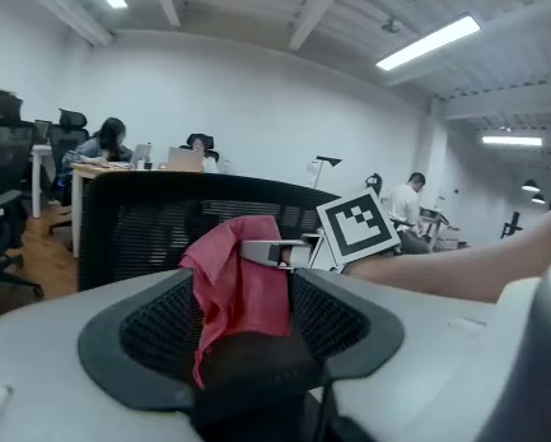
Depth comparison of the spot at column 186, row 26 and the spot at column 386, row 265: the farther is the spot at column 186, row 26.
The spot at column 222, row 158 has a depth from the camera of 2.39 meters.
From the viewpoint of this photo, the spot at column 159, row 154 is 2.17 meters away.
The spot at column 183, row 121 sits 2.09 meters from the camera.
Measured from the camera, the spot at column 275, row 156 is 2.55 meters away.
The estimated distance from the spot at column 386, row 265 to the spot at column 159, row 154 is 2.75 meters.
